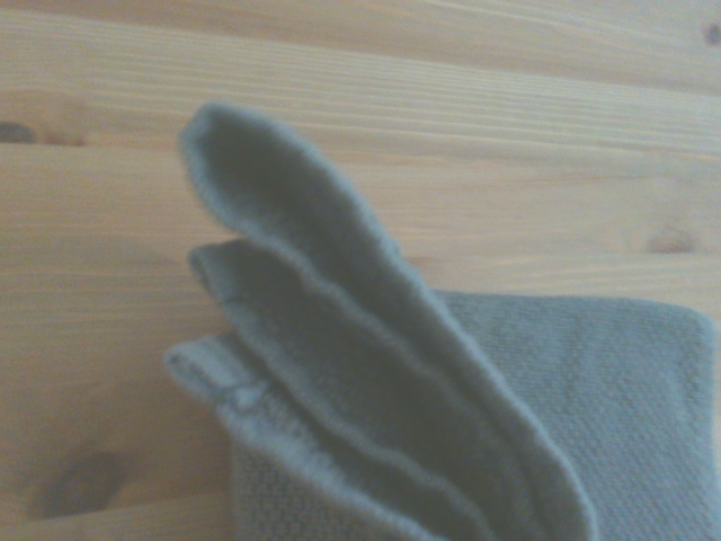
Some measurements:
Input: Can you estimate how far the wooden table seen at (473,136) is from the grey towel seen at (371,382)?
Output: 16.2 cm
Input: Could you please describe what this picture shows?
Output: A folded grey-blue cloth, with layers of it bunched up into raised folds, lies on a light wooden surface with visible grain and knots.
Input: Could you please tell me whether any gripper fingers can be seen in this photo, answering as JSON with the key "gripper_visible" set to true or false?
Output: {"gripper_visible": false}
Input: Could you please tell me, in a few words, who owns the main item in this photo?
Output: Can't tell from the photo.
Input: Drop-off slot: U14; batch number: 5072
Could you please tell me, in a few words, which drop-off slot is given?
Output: Slot U14
